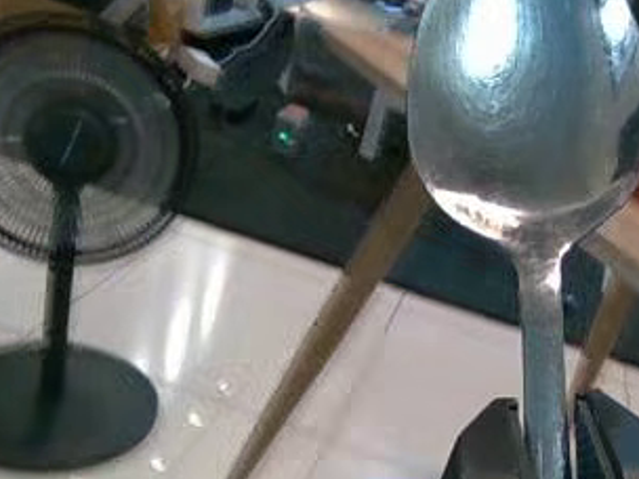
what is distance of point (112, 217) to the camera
1126 millimetres
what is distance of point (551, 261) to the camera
121 millimetres
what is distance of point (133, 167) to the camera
1113 millimetres
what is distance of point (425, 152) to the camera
122 millimetres
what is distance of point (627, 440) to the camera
85 millimetres
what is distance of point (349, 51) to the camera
830 millimetres
